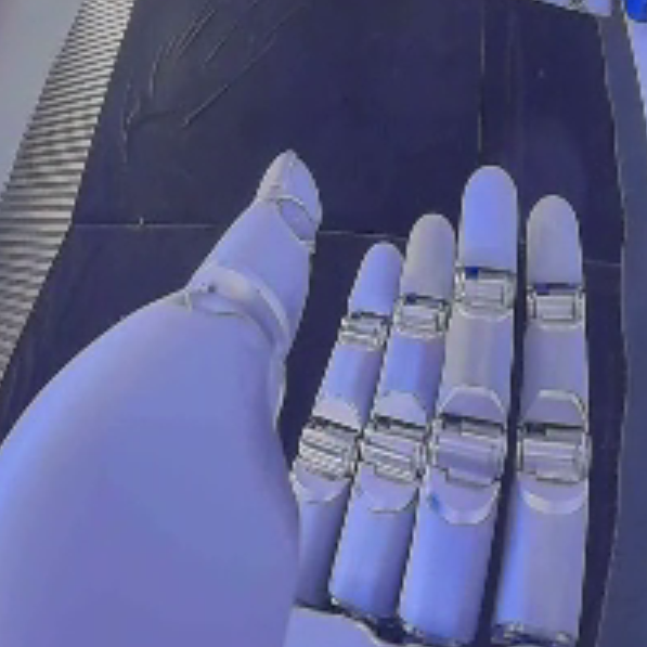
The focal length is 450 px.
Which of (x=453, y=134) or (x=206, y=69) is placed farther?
(x=206, y=69)

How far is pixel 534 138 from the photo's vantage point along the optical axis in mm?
765

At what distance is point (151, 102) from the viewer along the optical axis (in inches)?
43.87

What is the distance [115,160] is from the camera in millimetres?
1110

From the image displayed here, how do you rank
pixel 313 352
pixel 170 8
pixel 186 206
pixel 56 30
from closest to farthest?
pixel 313 352, pixel 186 206, pixel 170 8, pixel 56 30

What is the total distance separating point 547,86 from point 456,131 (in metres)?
0.207

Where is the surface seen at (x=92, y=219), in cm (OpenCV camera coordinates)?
(-62.4, -23.8, 108.1)

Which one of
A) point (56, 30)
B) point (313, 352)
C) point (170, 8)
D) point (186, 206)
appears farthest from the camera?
point (56, 30)

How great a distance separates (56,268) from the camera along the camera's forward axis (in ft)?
3.535

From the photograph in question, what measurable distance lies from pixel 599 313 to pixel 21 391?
1321mm

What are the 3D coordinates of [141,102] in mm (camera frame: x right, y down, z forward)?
(-505, -519, 1131)

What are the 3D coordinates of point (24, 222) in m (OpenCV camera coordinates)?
(-1.007, -0.293, 1.256)

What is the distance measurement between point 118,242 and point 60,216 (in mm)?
356

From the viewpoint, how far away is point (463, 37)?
86.2 cm

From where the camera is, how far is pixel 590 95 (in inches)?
29.65

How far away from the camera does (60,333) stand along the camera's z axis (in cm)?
100.7

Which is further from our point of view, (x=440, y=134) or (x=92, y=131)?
(x=92, y=131)

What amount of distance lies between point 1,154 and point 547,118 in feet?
6.431

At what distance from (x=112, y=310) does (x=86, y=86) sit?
807 mm

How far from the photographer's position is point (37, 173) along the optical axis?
1299 mm

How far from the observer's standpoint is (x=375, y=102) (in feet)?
2.889

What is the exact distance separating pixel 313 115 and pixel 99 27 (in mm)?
1095
